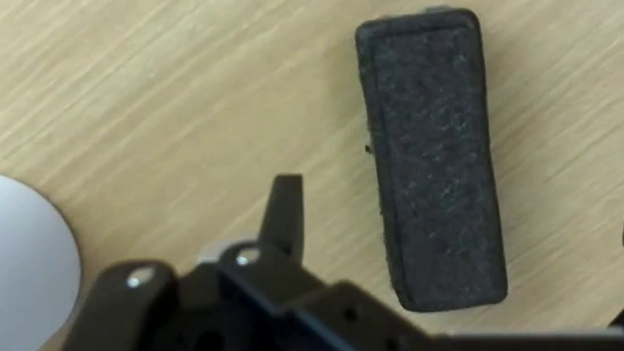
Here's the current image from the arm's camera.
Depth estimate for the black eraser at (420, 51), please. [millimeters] About 237 mm.
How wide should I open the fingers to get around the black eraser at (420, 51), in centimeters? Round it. About 5 cm.
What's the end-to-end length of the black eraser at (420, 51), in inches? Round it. About 5 in.
